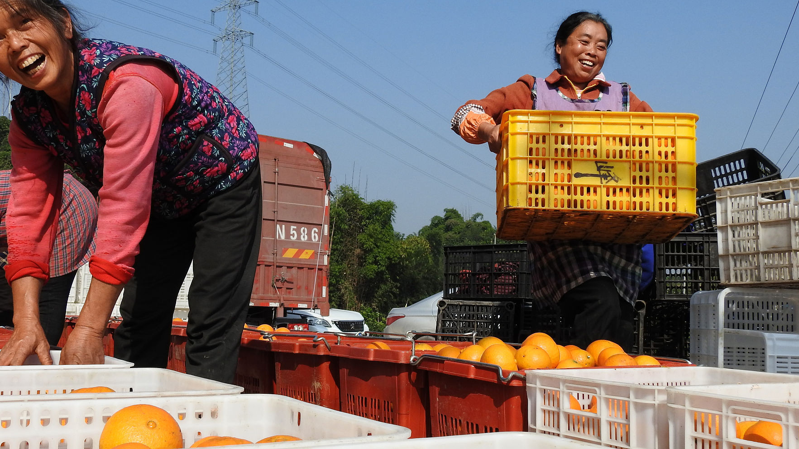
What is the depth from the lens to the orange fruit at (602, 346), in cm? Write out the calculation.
Opposite edges: (586, 348), (621, 349)
Physical span across the line of sight ~ 15.8 cm
Span in pixels = sqrt((621 - 586)**2 + (349 - 348)**2) = 35 px
Focal length ~ 750 px
Distance from the camera = focal length * physical span / span in pixels = 750 * 15.8 / 35 = 338.6 cm
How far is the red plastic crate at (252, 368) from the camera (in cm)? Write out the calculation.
Opposite edges: (254, 338), (254, 393)
Physical span across the line of sight ~ 32.7 cm
Span in pixels = 393 - 338 = 55 px
Distance from the camera = focal length * physical span / span in pixels = 750 * 32.7 / 55 = 445.9 cm
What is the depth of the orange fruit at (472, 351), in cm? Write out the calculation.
Opposite edges: (460, 351), (483, 353)
Physical span across the line of sight ~ 9.7 cm
Span in pixels = sqrt((483 - 460)**2 + (353 - 351)**2) = 23 px
Distance from the camera = focal length * physical span / span in pixels = 750 * 9.7 / 23 = 316.3 cm
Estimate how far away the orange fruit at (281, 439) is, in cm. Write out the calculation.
Opposite edges: (255, 443), (301, 439)
Physical span across the line of sight ~ 9.1 cm
Span in pixels = sqrt((301 - 255)**2 + (443 - 439)**2) = 46 px
Distance from the camera = focal length * physical span / span in pixels = 750 * 9.1 / 46 = 148.4 cm
